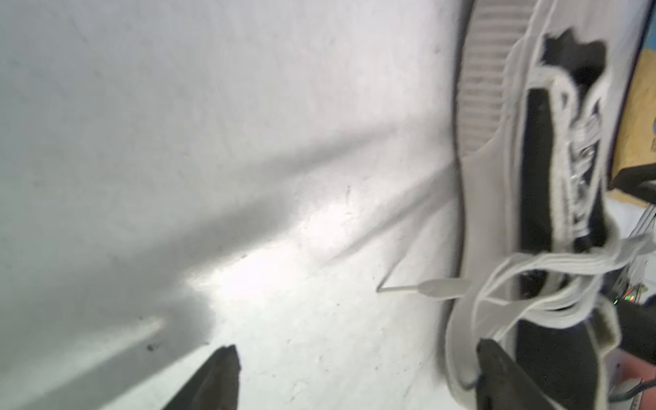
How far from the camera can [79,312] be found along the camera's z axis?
3.30 inches

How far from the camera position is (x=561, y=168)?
129mm

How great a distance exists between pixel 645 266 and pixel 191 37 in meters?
0.824

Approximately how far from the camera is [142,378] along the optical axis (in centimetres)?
9.9

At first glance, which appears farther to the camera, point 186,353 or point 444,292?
point 444,292

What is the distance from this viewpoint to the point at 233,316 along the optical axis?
0.362 ft

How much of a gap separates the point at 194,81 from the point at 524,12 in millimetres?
117

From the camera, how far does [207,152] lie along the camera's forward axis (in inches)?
3.49

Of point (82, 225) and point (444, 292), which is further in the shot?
point (444, 292)

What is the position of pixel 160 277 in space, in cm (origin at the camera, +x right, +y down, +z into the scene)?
(-4.5, 1.8, 9.3)

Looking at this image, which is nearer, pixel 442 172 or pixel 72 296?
pixel 72 296

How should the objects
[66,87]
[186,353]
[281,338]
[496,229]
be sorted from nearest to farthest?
[66,87] < [186,353] < [281,338] < [496,229]

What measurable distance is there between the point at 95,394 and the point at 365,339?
102 mm

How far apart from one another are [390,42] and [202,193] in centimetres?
8.0

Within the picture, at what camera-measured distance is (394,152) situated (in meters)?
0.133

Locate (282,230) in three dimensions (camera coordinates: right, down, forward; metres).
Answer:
(-0.015, 0.008, 0.111)

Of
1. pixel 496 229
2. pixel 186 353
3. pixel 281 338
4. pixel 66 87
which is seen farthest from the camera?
pixel 496 229

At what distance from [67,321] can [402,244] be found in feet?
0.391

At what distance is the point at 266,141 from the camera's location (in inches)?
3.85

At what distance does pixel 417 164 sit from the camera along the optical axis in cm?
14.4

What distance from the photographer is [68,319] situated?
3.26 inches

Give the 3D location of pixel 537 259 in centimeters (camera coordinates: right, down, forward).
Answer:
(8.6, 2.0, 13.5)

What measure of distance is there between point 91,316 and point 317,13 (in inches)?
3.80
